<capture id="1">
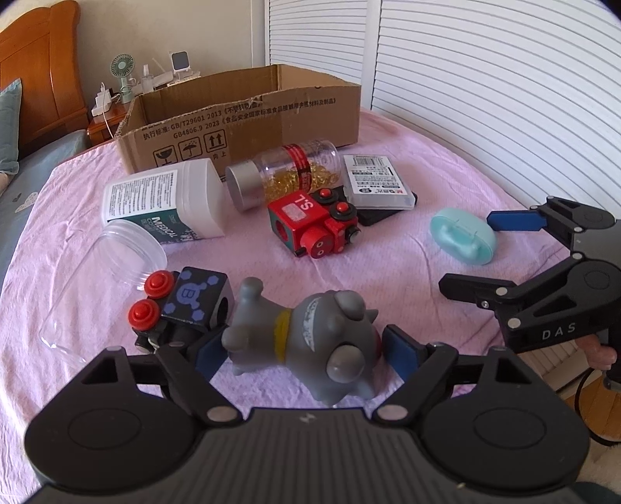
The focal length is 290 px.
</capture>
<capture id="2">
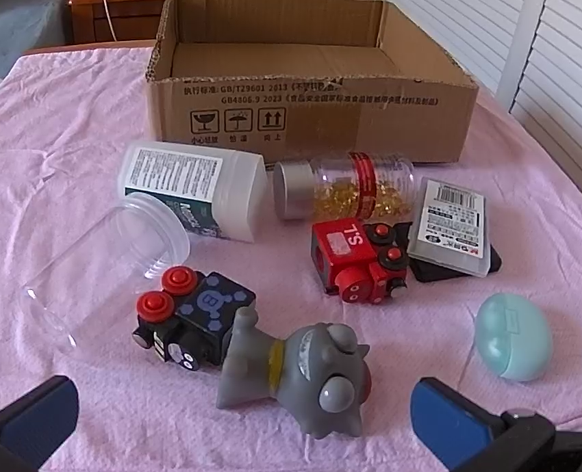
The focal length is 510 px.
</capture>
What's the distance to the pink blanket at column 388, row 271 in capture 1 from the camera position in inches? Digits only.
7.6
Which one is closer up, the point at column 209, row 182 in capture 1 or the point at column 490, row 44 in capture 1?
point at column 209, row 182 in capture 1
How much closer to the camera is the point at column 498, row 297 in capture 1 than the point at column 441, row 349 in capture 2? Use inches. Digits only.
5.9
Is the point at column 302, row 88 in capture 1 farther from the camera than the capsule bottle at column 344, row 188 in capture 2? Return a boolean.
false
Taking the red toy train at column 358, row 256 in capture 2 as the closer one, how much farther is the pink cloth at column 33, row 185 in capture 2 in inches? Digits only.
2.5
